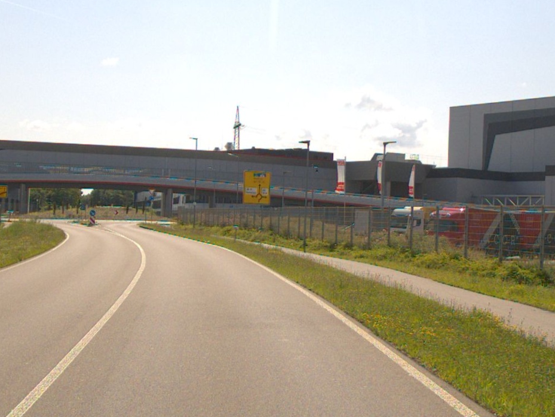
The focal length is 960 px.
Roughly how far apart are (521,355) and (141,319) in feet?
18.9

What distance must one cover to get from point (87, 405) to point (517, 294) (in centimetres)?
1514

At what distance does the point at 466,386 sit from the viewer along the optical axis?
9.01 metres

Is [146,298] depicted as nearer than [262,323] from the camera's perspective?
No

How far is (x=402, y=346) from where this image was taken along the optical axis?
38.4 feet

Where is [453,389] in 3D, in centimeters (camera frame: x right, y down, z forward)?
(160, 157, 879)

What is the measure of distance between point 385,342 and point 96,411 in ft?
16.7

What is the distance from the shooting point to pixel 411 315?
602 inches

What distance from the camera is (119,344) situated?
449 inches

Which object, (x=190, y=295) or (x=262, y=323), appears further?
(x=190, y=295)

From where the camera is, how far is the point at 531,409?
7793mm

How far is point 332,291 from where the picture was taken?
61.7 feet

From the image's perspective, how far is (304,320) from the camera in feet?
45.9

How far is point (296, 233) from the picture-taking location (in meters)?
53.8

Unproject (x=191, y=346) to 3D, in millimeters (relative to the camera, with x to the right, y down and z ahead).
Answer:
(-1005, 1542, 11257)

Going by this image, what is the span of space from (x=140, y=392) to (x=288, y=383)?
1.37 metres

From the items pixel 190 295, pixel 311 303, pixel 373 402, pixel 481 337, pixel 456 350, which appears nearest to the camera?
pixel 373 402

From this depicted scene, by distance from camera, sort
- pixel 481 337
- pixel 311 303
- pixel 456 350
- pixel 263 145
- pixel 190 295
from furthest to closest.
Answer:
1. pixel 263 145
2. pixel 190 295
3. pixel 311 303
4. pixel 481 337
5. pixel 456 350

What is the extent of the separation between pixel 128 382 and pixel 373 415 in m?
2.49

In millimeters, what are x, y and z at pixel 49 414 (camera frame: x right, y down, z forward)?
(-1769, 1521, 7451)

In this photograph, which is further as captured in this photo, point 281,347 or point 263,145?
point 263,145

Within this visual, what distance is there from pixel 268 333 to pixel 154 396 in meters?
4.49

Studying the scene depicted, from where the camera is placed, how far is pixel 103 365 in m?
9.92
